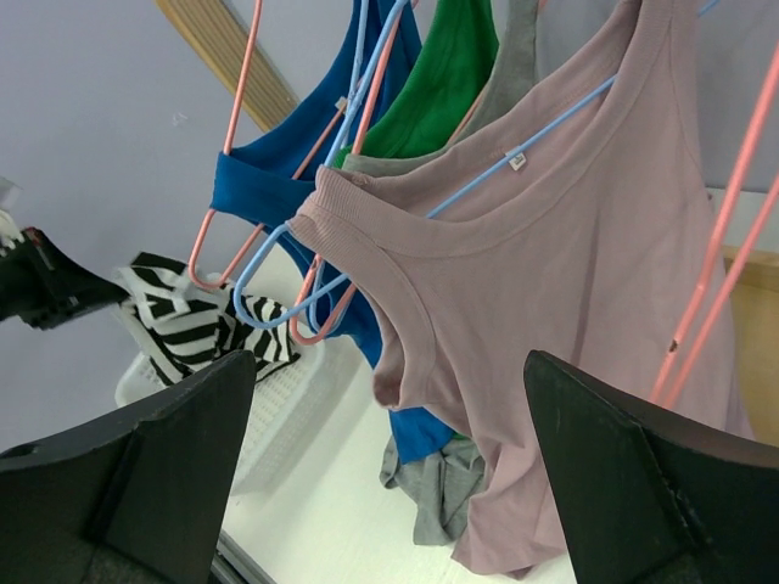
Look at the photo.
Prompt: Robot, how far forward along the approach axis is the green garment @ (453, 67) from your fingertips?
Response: Ignoring sideways offset, the green garment @ (453, 67) is ahead of the fingertips along the tool axis by 26.2 centimeters.

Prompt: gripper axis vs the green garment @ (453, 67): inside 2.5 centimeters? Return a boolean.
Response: false

